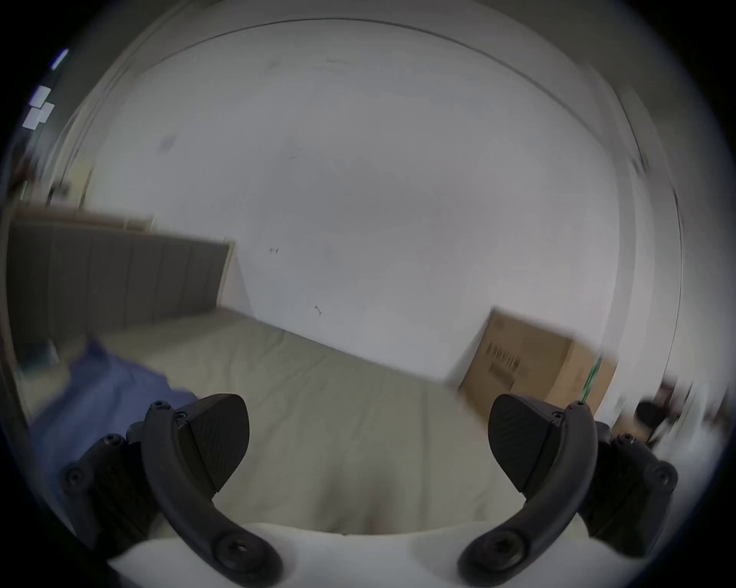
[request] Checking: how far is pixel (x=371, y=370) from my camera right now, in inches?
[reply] 41.5 inches.
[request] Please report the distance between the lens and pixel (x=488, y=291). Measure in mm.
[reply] 1139 millimetres.
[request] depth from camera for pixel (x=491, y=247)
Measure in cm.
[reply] 111.5 centimetres.
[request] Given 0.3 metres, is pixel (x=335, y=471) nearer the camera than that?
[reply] No.
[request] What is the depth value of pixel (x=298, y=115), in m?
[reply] 1.009 metres.
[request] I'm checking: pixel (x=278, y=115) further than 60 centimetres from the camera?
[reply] Yes.
